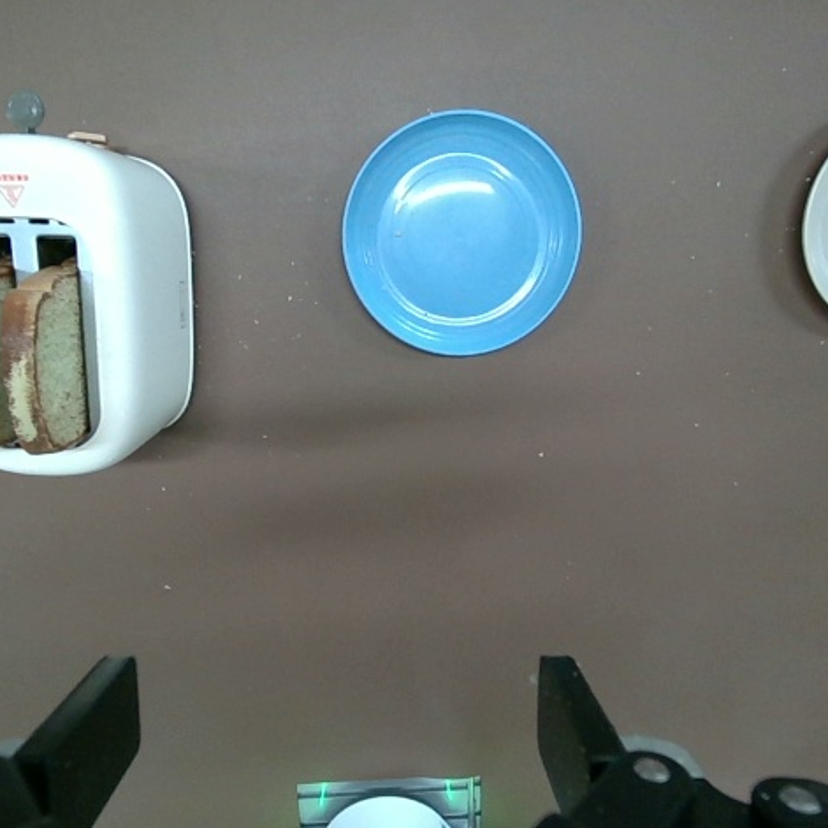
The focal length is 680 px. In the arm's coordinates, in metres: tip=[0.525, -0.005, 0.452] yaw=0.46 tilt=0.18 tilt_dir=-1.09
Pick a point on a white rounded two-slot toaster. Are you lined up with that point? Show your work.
White rounded two-slot toaster: at (145, 301)
Spot straight below the gripper: (369, 348)
Offset right in the picture ≈ -0.150 m
Offset up in the picture ≈ 0.058 m
Picture right, in the arm's axes = (cos(yaw), sin(yaw)) = (cos(0.46), sin(0.46)) = (0.896, 0.444)
Picture up, in the arm's axes = (-sin(yaw), cos(yaw)) = (-0.444, 0.896)
Move = offset right · picture right + offset up · picture up = -0.150 · (0.896, 0.444) + 0.058 · (-0.444, 0.896) = (-0.160, -0.015) m
Goal = tip + move = (0.525, -0.005) + (-0.160, -0.015) = (0.365, -0.020) m
Length of the move = √((-0.160)² + (-0.015)²) = 0.161 m
Lined up (within 0.02 m)? 0.161 ≥ 0.02, so no
